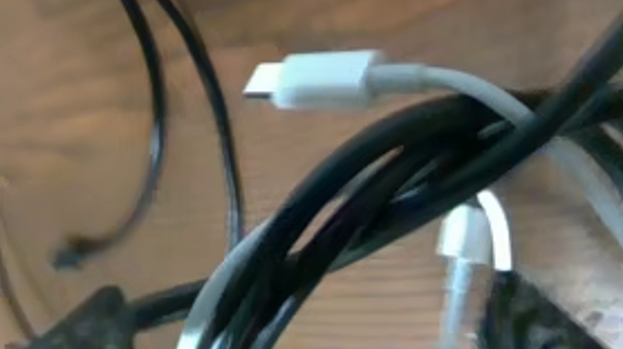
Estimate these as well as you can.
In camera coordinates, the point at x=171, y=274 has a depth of thirteen inches.
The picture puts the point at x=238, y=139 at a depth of eleven inches.
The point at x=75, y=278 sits fifteen inches from the camera.
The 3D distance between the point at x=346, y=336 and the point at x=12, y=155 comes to nine inches.
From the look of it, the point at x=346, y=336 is ten inches from the camera.
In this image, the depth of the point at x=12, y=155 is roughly sixteen inches.
